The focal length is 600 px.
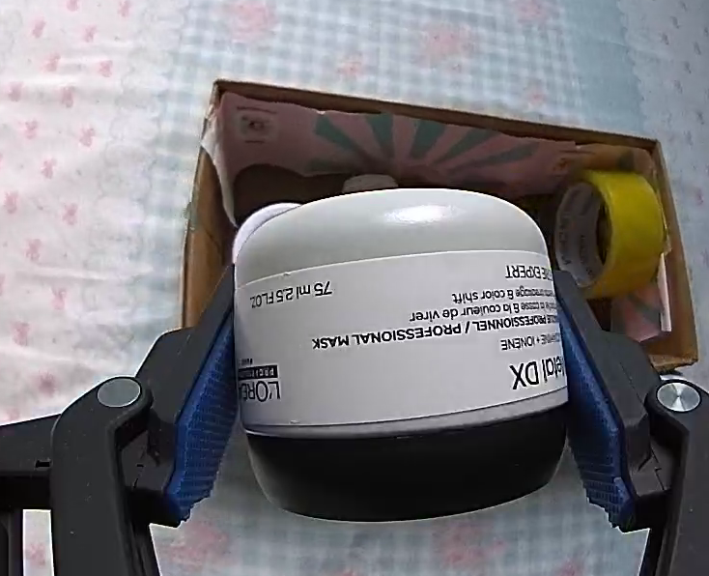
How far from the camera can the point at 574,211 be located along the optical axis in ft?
1.46

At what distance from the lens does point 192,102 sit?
0.42 metres

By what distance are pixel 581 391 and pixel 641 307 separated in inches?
14.20

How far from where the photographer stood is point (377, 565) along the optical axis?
1.238 ft

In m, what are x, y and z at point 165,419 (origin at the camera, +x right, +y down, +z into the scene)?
(-0.026, 0.019, 0.079)

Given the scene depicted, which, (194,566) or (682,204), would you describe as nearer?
(194,566)

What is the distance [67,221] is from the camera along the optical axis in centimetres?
38.7

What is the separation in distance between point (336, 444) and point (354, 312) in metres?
0.02

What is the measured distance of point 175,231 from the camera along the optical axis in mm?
404

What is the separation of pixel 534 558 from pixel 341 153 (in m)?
0.33

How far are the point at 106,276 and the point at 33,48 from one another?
0.661 ft

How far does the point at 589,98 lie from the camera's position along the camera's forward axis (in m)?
0.49

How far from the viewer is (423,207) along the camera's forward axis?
0.08 metres

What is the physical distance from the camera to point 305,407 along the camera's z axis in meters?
0.08

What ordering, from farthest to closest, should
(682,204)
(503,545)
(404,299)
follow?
(682,204)
(503,545)
(404,299)

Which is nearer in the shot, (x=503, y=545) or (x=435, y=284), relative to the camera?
(x=435, y=284)

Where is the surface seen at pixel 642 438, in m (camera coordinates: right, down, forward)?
(0.038, 0.023, 0.073)

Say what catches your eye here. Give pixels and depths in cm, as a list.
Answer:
- bed (15, 120): 39.3 cm
